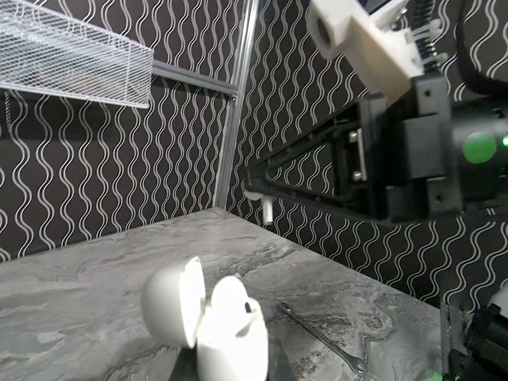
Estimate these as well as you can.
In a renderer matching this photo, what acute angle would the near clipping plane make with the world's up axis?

14 deg.

